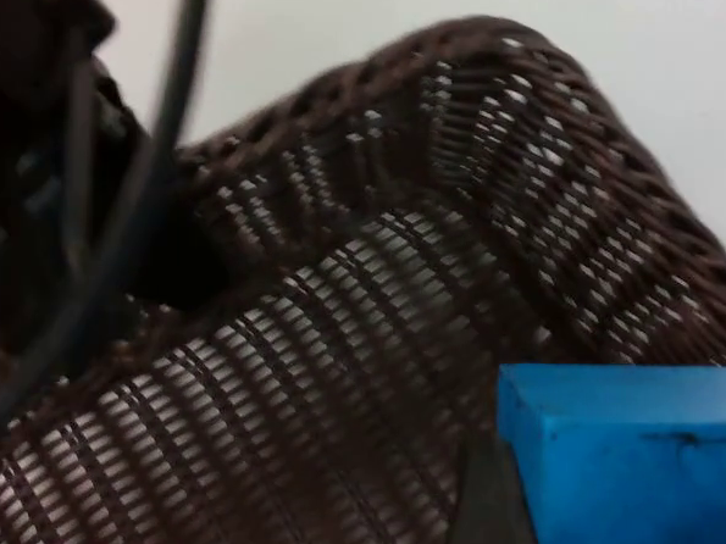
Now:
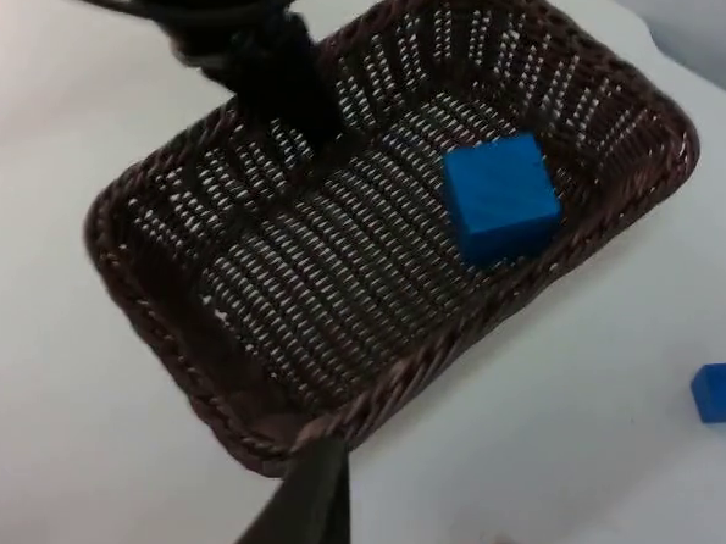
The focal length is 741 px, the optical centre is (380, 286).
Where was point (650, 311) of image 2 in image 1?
out of view
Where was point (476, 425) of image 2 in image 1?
out of view
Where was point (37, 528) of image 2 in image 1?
out of view
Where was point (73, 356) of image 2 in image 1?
out of view
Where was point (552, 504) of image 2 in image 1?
out of view
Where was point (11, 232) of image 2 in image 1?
out of view
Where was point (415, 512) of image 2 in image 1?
out of view
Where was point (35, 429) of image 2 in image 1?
out of view
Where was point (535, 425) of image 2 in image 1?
out of view
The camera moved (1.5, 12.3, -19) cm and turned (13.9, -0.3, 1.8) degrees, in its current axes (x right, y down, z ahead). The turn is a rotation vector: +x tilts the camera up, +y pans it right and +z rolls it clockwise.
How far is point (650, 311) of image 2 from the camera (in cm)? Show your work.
Same point in image 1: out of view, so can't triangulate
Estimated depth: about 53.4 cm
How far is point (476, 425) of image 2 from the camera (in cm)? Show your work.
Same point in image 1: out of view, so can't triangulate
Estimated depth: about 48.6 cm
